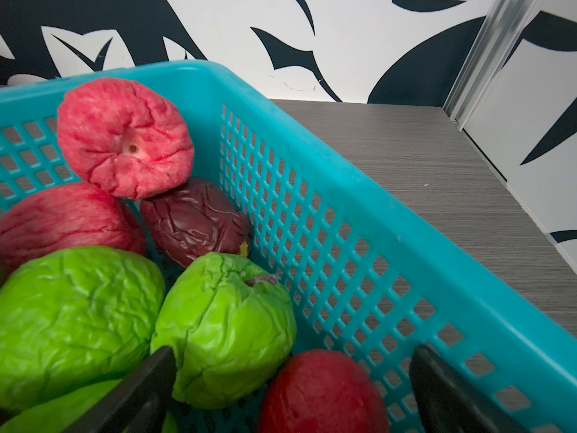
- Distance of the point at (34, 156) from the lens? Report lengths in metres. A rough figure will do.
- About 0.17 metres
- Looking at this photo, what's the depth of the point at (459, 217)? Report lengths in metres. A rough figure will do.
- About 0.24 metres
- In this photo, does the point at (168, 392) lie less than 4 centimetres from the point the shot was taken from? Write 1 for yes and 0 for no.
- 0
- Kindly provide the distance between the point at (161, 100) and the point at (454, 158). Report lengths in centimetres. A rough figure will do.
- About 33 centimetres
